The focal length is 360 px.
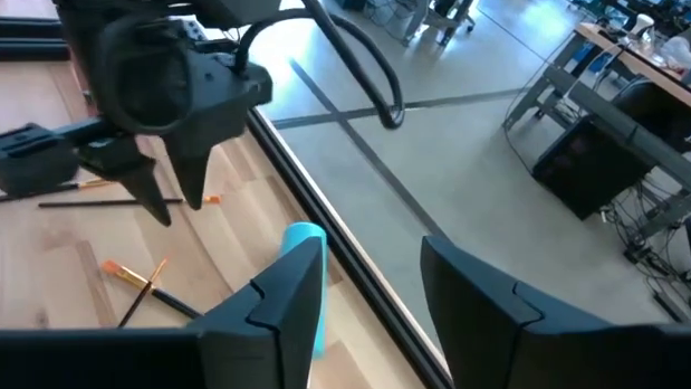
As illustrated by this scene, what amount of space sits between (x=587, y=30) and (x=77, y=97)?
2633 millimetres

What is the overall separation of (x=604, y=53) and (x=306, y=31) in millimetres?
2018

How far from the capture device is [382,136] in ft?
7.04

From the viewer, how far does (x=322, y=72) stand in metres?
2.40

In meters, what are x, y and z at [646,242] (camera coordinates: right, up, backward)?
(1.897, -0.299, -2.264)

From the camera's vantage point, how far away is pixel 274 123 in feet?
6.22

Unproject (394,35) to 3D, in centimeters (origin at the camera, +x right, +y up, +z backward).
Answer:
(44.0, 142.6, -324.1)

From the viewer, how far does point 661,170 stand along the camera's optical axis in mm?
2084

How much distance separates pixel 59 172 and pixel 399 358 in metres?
0.34

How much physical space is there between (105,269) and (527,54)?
480.9 cm

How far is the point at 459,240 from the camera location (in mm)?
1791

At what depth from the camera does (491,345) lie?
6.8cm

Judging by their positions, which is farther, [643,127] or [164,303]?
[643,127]

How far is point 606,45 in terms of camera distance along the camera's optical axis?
2.11m

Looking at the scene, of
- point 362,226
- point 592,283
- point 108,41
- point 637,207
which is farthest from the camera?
point 637,207

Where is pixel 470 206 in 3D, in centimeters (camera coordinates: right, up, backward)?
(69.0, -6.4, -200.6)

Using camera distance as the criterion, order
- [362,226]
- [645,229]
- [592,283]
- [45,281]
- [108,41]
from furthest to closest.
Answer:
[645,229], [592,283], [362,226], [45,281], [108,41]

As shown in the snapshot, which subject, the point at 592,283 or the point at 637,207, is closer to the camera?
the point at 592,283

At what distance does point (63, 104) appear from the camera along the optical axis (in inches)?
17.57

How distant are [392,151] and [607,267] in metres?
1.40

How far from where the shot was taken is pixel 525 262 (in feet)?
6.09

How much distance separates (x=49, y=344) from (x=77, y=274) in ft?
1.22

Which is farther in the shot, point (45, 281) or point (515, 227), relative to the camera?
point (515, 227)
